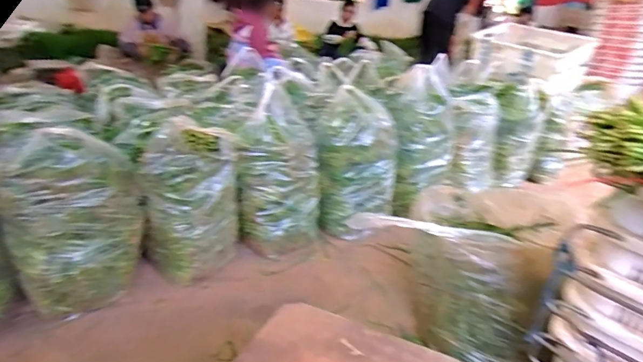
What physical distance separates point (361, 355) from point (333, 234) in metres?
0.968

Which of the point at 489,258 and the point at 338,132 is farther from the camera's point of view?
the point at 338,132

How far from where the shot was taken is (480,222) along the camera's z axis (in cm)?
125.7

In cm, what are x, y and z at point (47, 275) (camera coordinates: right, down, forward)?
(-72.1, 24.7, 107.5)

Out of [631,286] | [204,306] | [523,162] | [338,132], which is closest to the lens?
[631,286]

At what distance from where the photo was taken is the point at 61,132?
1.130m

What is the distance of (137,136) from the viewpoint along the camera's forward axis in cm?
119.0

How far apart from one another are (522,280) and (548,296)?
0.271 meters

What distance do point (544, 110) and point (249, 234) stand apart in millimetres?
1498

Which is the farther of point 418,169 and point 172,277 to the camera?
point 418,169

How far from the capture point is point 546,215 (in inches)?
47.77

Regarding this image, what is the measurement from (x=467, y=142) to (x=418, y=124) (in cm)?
29.4

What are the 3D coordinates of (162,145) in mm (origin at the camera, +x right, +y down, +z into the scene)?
(-445, -99, 1147)

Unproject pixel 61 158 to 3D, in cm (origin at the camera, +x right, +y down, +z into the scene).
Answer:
(-64.8, -5.6, 102.0)

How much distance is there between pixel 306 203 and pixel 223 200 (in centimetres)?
32.5

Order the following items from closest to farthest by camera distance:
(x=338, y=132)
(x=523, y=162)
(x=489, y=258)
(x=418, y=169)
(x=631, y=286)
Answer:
1. (x=631, y=286)
2. (x=489, y=258)
3. (x=338, y=132)
4. (x=418, y=169)
5. (x=523, y=162)

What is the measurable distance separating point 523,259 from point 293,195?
76.1 cm

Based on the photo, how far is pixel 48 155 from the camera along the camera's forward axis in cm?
100.3

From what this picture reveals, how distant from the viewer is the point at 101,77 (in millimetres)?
1797

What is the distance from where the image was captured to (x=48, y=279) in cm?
107.6

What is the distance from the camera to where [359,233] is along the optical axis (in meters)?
1.687

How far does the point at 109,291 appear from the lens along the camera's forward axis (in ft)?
3.857

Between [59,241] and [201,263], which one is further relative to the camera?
[201,263]
